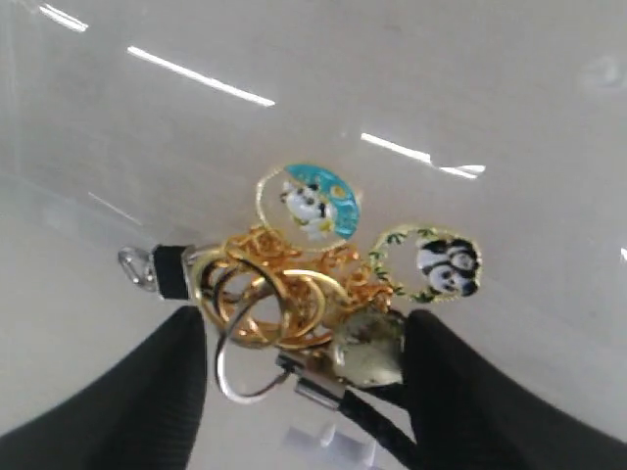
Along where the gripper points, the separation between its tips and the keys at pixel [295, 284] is 0.7 centimeters.
